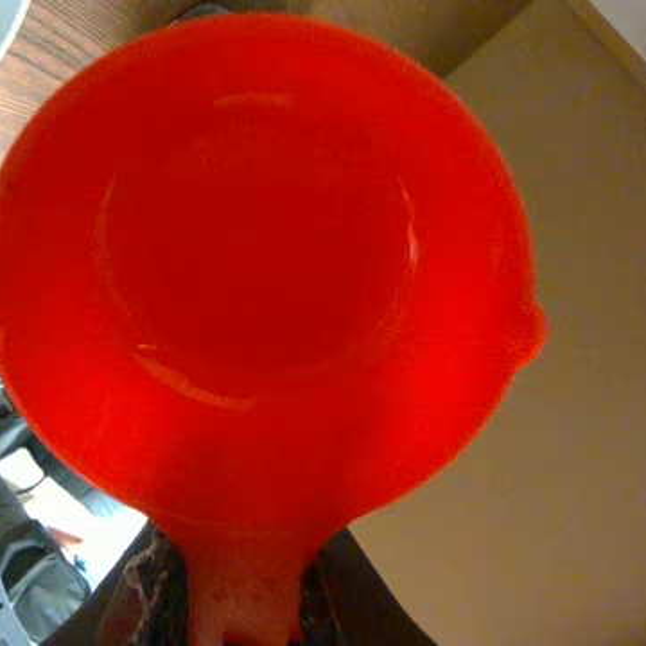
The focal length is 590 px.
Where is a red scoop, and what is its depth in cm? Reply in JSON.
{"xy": [253, 322], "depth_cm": 8.9}
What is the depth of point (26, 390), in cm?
7.9
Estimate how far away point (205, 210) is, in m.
0.085
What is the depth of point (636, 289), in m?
0.724
